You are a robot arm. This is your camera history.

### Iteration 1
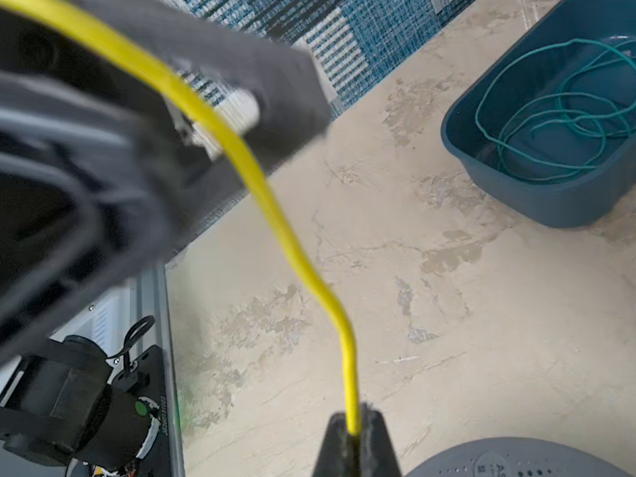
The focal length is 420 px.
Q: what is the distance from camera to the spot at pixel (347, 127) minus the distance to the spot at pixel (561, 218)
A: 28.1 centimetres
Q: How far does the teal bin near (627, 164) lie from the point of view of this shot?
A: 28.6 centimetres
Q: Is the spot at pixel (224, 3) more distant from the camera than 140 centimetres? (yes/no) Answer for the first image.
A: no
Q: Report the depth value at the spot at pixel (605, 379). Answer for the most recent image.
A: 26.9 centimetres

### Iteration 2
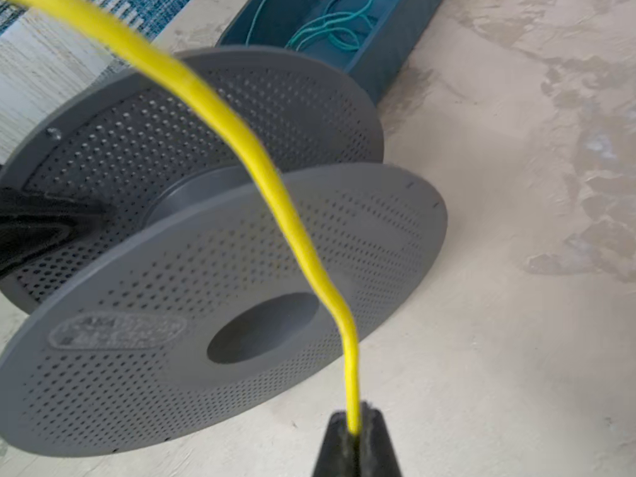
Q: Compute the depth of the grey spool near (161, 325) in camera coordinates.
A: 17.4 centimetres
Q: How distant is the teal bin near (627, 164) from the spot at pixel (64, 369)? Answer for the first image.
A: 47.4 centimetres

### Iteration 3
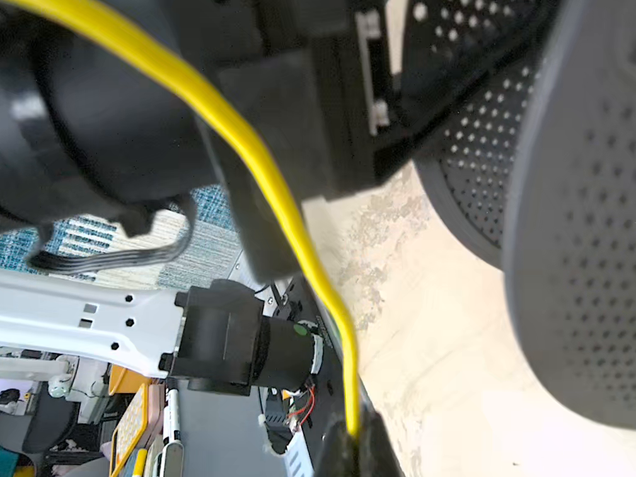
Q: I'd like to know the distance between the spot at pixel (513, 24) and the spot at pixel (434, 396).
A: 26.4 centimetres
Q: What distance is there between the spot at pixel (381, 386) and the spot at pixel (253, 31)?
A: 34.2 centimetres
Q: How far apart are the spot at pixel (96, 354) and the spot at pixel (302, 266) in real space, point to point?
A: 31.7 centimetres
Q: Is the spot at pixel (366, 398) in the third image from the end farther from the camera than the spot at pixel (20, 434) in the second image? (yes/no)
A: yes
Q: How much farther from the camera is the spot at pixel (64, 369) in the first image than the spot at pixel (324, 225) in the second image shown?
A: 22.0 centimetres
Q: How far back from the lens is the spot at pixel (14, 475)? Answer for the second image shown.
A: 37.3 centimetres
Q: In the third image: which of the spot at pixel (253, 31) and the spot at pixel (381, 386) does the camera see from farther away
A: the spot at pixel (381, 386)
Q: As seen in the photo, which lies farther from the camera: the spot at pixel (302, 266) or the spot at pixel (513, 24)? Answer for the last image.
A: the spot at pixel (513, 24)
